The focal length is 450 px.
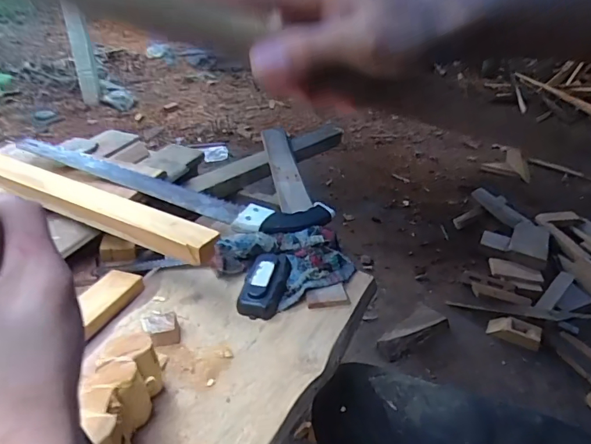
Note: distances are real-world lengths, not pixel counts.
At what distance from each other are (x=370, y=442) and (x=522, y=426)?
0.578ft

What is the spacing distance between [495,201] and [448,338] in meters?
0.877

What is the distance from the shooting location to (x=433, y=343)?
1.357m

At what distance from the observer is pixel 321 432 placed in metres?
0.611

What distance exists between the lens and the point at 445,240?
1793 millimetres

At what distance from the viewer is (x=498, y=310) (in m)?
1.433

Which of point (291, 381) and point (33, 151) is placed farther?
point (33, 151)

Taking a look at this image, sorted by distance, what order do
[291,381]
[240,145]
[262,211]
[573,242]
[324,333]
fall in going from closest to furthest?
[291,381], [324,333], [262,211], [573,242], [240,145]

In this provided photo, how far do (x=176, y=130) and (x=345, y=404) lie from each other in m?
2.385

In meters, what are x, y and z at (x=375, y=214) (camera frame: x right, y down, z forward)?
(0.346, -0.031, 1.956)

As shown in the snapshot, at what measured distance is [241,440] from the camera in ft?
1.421

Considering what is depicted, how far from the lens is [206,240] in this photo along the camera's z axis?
21.47 inches

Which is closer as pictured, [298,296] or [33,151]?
[298,296]

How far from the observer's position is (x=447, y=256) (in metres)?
1.693

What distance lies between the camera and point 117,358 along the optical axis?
1.413 feet

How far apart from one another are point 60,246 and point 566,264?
64.61 inches

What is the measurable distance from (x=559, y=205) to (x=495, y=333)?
0.950 metres

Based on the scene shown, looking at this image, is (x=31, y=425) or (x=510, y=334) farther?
(x=510, y=334)

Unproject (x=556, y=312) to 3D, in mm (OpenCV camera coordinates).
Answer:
(795, 273, 1374)

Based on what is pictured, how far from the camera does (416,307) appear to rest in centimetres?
146.1

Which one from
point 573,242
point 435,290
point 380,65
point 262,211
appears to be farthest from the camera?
point 573,242

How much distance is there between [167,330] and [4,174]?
0.370 m

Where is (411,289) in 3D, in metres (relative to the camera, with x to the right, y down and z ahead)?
(0.400, 0.234, 1.560)
